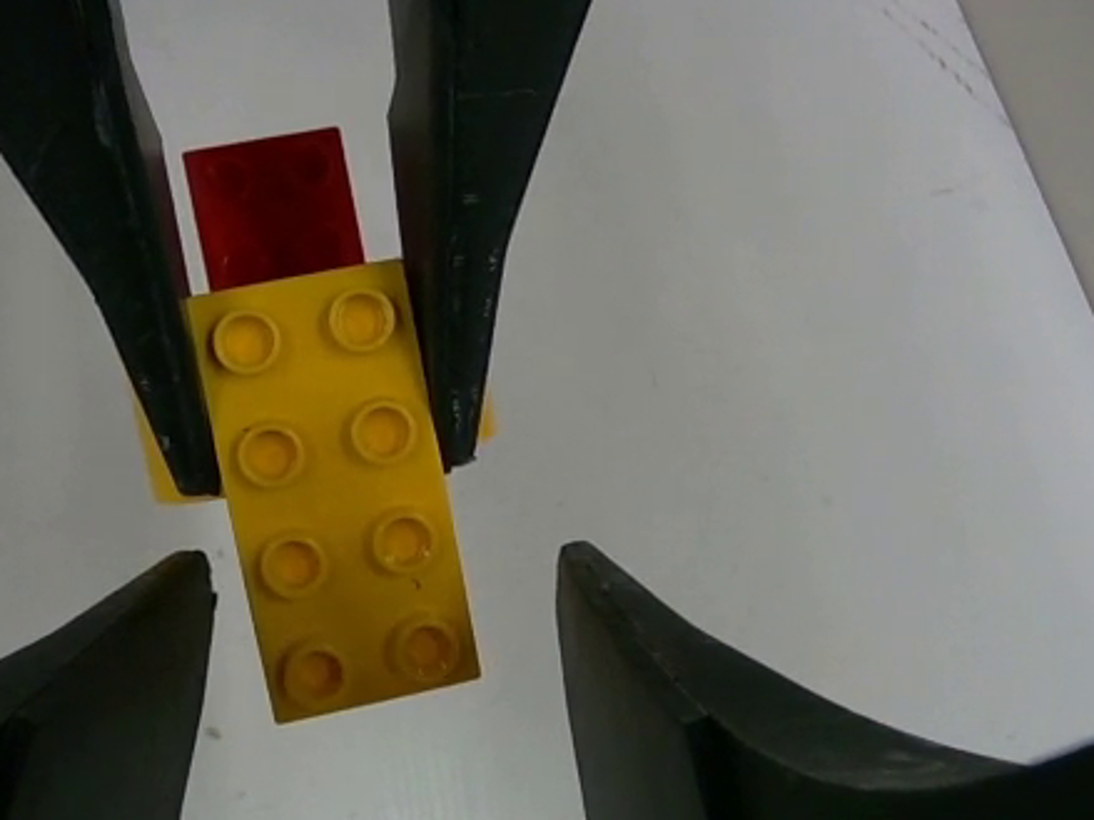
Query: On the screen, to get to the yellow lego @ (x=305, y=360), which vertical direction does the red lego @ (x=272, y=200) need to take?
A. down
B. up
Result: A. down
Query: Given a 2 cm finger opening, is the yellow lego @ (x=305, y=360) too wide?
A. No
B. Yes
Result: B. Yes
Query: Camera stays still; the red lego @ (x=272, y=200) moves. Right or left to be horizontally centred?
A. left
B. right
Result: B. right
